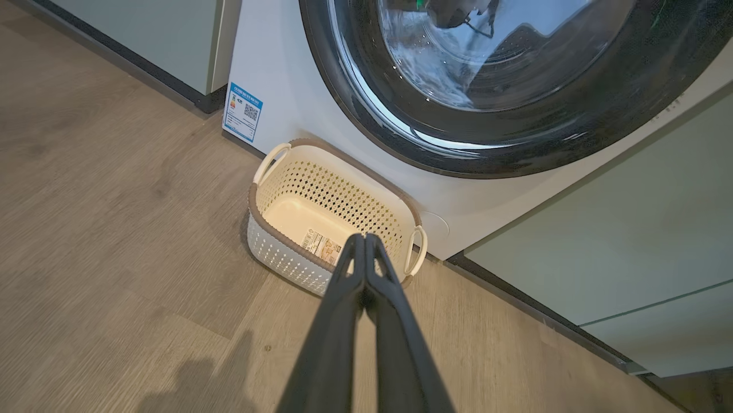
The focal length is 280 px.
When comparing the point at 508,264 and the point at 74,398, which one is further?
the point at 508,264

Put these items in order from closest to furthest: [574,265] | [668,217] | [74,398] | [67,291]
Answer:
[74,398]
[67,291]
[668,217]
[574,265]

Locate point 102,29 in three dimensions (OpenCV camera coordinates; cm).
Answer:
(-51.3, -33.4, 51.5)

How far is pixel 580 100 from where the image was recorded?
1.142 feet

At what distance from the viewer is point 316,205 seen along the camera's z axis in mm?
622

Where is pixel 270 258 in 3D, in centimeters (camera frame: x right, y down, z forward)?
(-15.5, 9.6, 46.2)

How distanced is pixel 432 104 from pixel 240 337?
46.1cm

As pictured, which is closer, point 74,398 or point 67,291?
point 74,398

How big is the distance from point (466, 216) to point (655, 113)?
32.1 cm

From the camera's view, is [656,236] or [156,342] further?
[656,236]

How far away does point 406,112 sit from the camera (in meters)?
0.43

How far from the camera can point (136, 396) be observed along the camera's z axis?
1.114ft

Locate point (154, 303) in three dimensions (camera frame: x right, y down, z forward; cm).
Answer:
(-31.1, 15.2, 40.5)

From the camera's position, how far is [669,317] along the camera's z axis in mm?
607

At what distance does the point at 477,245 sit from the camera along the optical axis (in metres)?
0.62

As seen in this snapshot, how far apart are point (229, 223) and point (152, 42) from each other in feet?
1.21

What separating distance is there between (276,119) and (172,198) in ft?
0.80

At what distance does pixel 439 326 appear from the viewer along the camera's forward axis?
618 millimetres

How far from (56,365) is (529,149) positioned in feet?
2.25

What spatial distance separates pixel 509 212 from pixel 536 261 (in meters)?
0.16

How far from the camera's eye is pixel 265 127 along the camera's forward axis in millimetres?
570

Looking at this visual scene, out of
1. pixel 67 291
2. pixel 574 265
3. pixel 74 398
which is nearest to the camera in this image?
pixel 74 398

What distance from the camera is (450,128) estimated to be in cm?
42.7
